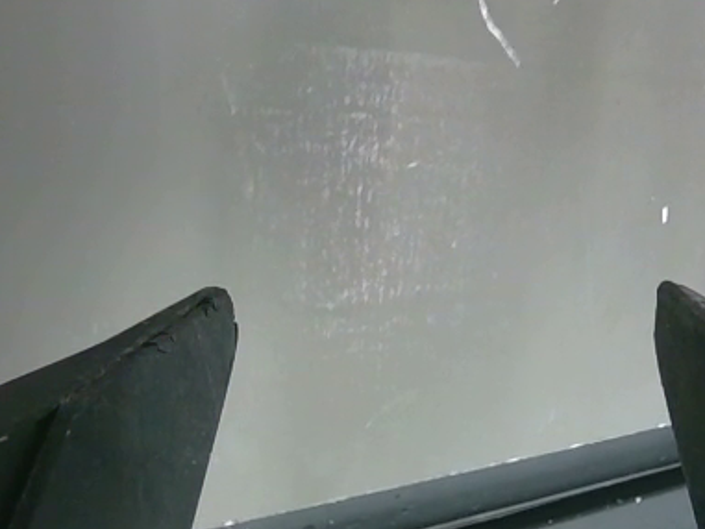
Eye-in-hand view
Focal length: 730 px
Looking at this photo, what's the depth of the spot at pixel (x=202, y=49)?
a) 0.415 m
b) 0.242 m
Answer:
b
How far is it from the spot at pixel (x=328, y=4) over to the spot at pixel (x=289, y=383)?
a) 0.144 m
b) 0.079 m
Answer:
a
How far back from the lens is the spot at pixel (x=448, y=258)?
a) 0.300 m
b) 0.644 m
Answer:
a
